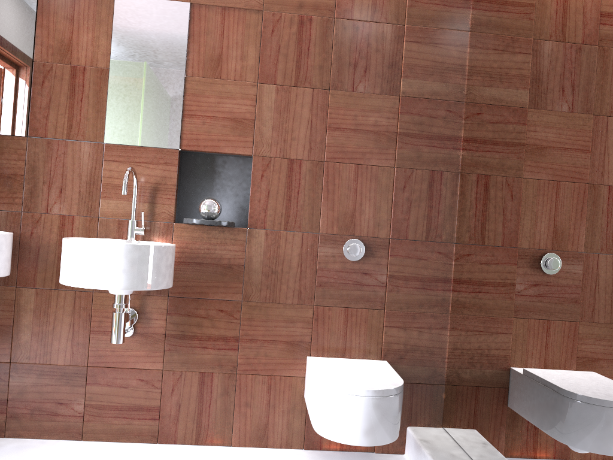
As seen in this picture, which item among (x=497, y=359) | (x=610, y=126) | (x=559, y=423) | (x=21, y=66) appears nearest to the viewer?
(x=610, y=126)

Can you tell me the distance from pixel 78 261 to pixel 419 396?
5.03 ft

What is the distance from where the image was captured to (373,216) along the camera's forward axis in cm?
236

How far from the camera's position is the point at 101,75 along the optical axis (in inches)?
89.1

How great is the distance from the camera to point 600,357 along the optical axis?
52.1 inches

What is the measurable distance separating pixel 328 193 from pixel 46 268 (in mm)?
1242

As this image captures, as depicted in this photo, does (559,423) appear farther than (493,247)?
No

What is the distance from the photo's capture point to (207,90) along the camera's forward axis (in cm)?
230

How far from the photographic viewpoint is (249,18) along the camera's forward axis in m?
2.32

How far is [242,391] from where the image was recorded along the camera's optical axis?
231 cm

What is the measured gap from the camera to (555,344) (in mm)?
1525

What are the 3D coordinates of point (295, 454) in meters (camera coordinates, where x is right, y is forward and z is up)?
(-0.05, 2.28, -0.96)

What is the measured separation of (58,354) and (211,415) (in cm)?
70

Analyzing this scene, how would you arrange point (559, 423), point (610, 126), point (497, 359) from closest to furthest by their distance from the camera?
1. point (610, 126)
2. point (559, 423)
3. point (497, 359)

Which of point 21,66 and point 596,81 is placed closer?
point 596,81

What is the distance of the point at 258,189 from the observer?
2.32 metres

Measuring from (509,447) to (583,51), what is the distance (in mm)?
1250

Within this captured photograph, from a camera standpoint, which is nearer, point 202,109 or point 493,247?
point 493,247

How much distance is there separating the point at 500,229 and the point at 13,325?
2005 mm

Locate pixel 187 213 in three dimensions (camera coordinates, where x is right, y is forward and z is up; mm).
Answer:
(-539, 2408, 75)

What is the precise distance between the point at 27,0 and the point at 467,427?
99.1 inches

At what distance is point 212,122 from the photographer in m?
2.30

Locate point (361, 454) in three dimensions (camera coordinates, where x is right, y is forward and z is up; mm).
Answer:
(243, 2332, -985)
